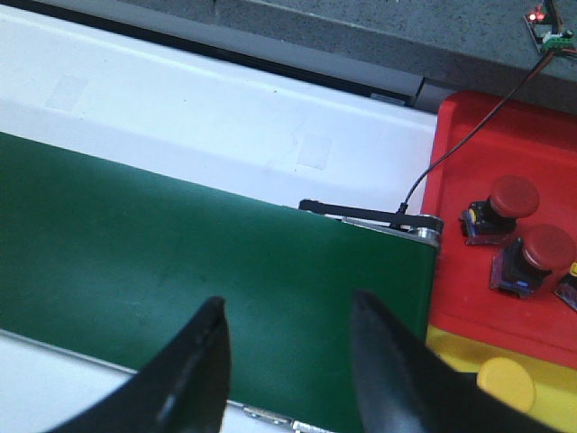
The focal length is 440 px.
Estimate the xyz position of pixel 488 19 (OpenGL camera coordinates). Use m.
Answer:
(0.192, 0.176, -0.424)

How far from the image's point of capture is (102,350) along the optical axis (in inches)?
11.79

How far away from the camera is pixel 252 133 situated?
46.8 cm

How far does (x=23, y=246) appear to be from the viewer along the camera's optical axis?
330 mm

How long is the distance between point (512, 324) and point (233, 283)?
9.55 inches

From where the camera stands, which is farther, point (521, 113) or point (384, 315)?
point (521, 113)

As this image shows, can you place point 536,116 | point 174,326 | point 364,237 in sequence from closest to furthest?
1. point 174,326
2. point 364,237
3. point 536,116

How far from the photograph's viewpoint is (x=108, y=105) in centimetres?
48.0

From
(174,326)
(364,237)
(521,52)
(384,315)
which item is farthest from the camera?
(521,52)

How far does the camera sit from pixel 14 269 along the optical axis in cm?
32.2

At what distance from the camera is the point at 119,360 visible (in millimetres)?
297

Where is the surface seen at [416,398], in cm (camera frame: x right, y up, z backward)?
(2.0, -2.9, -6.7)

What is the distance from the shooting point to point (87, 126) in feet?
1.526

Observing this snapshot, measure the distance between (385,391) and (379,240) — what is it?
272mm

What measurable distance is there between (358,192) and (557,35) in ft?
0.732

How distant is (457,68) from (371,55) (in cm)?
8.1

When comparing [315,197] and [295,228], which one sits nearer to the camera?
[295,228]

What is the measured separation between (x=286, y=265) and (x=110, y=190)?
15.2cm

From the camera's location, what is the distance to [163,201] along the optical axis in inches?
13.79

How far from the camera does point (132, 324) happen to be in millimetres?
308

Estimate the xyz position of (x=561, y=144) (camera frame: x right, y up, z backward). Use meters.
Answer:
(0.286, 0.064, -0.465)

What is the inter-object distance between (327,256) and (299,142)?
0.169 metres
